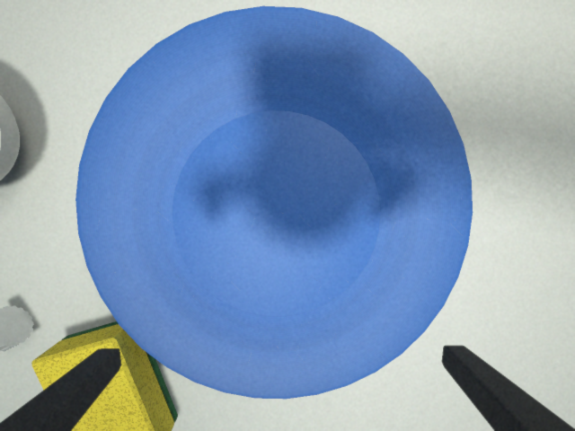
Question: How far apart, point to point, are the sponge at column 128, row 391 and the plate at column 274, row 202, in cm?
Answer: 15.8cm

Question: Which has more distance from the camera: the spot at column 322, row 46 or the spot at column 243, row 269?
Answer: the spot at column 243, row 269

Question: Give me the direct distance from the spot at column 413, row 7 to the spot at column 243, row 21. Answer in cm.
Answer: 11.1cm

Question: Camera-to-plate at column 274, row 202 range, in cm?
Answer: 18.8cm

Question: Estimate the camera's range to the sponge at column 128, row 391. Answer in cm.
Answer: 17.9cm

